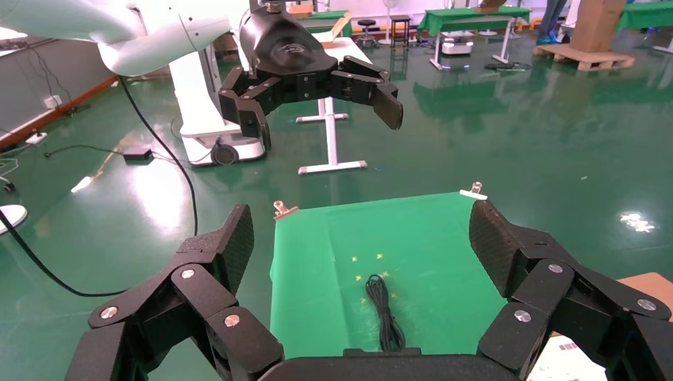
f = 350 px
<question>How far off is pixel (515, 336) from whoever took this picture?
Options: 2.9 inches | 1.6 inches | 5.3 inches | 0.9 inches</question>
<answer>2.9 inches</answer>
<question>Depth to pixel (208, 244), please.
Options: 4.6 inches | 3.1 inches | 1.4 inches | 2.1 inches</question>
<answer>4.6 inches</answer>
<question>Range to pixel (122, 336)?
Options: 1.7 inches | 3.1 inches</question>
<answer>3.1 inches</answer>
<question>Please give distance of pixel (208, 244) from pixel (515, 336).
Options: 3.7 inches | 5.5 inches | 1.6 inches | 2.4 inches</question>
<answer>3.7 inches</answer>
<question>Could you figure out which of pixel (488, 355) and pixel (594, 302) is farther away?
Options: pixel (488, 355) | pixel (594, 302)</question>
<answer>pixel (594, 302)</answer>
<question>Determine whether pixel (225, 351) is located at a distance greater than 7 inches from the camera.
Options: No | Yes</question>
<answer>No</answer>
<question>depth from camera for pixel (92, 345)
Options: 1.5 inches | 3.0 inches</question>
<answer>3.0 inches</answer>
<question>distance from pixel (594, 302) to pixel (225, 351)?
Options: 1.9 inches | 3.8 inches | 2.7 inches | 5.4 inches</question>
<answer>3.8 inches</answer>
